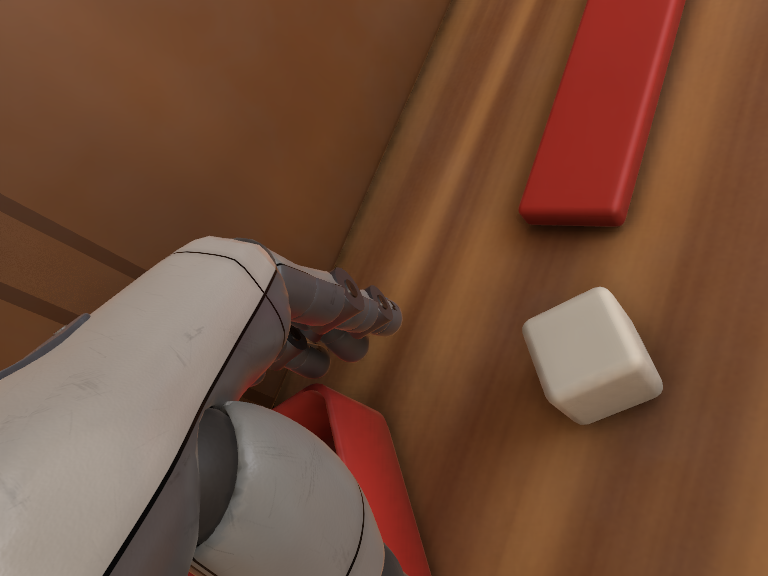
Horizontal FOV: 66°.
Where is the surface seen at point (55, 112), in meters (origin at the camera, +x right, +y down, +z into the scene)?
(-0.109, -0.058, 0.197)

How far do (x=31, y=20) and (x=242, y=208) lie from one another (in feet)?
0.320

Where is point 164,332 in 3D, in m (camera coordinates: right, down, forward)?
(-0.037, 0.007, 0.099)

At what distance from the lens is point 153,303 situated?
0.349 feet

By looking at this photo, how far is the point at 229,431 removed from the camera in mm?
97

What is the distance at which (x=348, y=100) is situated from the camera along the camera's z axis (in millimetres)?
291

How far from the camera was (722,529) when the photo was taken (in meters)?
0.161

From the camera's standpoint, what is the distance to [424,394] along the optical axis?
23.6cm

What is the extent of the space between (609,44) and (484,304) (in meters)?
0.118

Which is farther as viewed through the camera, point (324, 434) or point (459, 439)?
point (324, 434)

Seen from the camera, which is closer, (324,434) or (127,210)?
(127,210)

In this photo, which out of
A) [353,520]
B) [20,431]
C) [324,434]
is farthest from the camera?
[324,434]

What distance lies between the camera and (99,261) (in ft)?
0.699

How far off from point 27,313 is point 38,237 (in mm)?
26

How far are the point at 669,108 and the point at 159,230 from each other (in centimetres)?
20.1

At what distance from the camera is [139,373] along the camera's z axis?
8.9 cm

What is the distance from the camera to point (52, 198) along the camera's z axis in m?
0.199

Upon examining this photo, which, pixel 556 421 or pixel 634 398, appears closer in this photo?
pixel 634 398

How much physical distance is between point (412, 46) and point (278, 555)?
28.5cm

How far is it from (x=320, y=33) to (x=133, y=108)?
0.326 feet

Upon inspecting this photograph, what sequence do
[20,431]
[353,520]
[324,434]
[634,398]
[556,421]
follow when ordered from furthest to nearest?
1. [324,434]
2. [556,421]
3. [634,398]
4. [353,520]
5. [20,431]

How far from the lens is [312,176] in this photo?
280 millimetres

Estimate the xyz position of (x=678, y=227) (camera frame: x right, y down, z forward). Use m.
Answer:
(0.101, -0.021, 0.205)
